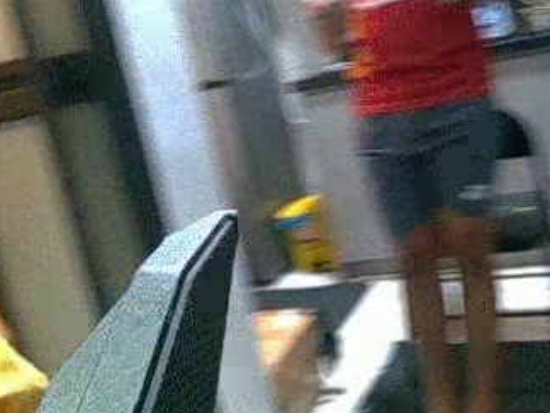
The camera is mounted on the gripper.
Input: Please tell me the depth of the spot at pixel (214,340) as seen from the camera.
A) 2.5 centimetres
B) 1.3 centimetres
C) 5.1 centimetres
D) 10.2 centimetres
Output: D
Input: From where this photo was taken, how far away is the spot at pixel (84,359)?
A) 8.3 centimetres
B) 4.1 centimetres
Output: A
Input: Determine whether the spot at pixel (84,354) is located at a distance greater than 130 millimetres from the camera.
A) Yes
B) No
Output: B
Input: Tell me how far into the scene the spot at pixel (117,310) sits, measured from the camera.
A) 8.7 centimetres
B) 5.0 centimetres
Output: A
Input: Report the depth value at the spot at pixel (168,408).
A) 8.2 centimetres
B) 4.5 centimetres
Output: A
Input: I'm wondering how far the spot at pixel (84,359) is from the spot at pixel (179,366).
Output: 1.1 centimetres
